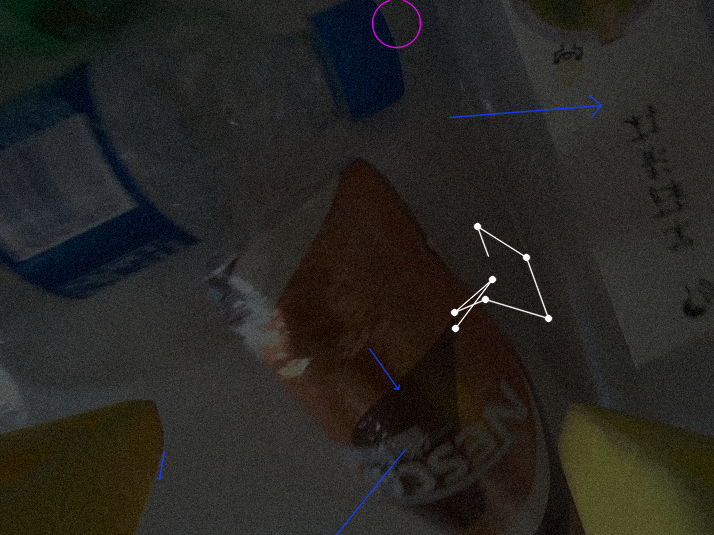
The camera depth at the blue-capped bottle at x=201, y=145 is 11 cm.
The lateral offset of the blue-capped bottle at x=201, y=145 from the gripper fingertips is 4 cm left.
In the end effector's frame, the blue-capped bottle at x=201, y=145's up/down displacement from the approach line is 5 cm up.
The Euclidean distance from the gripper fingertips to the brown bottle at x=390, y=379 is 1 cm.
